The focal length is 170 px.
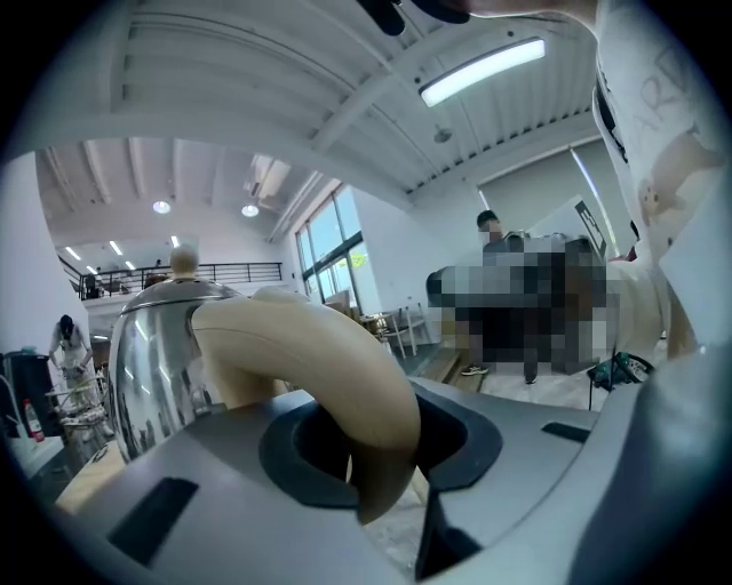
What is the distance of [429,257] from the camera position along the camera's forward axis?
2.97 meters

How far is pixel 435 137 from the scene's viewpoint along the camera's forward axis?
135.9 cm

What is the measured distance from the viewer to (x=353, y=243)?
4.41 metres

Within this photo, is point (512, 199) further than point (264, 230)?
No

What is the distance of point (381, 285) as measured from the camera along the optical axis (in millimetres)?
3729

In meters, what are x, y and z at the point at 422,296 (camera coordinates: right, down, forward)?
(0.980, 0.064, 3.147)

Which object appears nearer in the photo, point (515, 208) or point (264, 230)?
point (515, 208)

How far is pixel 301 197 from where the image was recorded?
476.1 centimetres

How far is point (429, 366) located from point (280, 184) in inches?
237.55

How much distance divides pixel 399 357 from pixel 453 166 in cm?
330.2

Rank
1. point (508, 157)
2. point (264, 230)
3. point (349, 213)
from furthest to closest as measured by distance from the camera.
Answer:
1. point (264, 230)
2. point (349, 213)
3. point (508, 157)

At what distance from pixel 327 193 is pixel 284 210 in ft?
5.63

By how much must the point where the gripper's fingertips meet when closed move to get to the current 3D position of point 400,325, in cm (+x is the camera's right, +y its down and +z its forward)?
(52.5, 49.9, 281.9)

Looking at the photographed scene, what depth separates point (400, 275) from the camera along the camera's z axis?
3.40m

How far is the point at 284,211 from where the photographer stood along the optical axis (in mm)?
5222

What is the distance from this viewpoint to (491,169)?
6.786 feet

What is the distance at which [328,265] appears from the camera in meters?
5.30

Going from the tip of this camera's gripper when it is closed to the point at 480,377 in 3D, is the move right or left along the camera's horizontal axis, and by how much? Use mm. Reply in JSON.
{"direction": "right", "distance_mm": 1245}

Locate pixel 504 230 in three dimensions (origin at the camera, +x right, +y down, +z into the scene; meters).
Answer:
(2.166, -1.012, 2.288)

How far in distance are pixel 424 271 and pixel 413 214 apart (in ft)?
3.59

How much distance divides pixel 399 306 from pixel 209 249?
654.6 centimetres

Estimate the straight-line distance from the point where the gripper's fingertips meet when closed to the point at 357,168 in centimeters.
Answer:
236.9

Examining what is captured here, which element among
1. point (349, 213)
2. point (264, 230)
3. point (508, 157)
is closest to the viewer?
point (508, 157)

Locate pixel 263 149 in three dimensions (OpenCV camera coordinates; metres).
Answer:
(-0.946, -1.287, 1.137)

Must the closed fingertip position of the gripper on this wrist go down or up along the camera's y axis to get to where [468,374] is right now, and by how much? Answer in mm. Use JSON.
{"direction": "down", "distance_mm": 895}

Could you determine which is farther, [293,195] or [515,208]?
[293,195]

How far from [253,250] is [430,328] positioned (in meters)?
6.63
